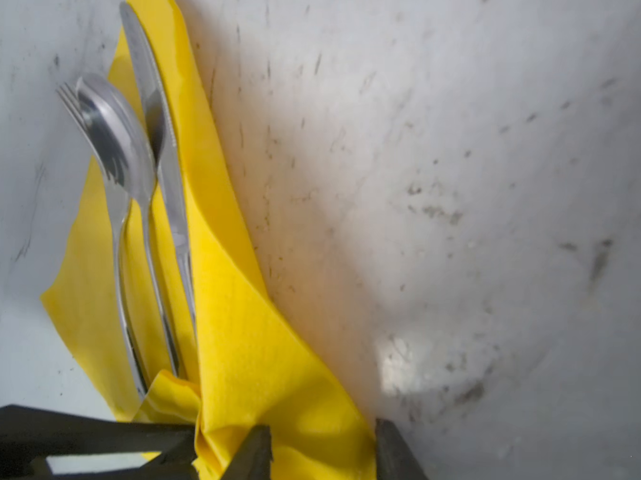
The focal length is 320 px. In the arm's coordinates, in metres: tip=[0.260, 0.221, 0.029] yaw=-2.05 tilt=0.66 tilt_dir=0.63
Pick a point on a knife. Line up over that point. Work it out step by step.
Knife: pixel (163, 128)
Spot straight below the gripper: (318, 435)
Error right in the image ≈ -0.068 m
Error up in the image ≈ 0.088 m
Image right, in the arm's axes = (cos(yaw), sin(yaw)) = (cos(-2.05), sin(-2.05)) = (-0.461, -0.887)
Image up, in the arm's axes = (-sin(yaw), cos(yaw)) = (0.887, -0.461)
Move = error right × image right + error up × image up = -0.068 × (-0.461, -0.887) + 0.088 × (0.887, -0.461) = (0.109, 0.020) m
Target = tip + move = (0.260, 0.221) + (0.109, 0.020) = (0.369, 0.241) m
Distance to move = √(0.109² + 0.020²) = 0.111 m
Already lined up (within 0.02 m)? 0.111 ≥ 0.02, so no
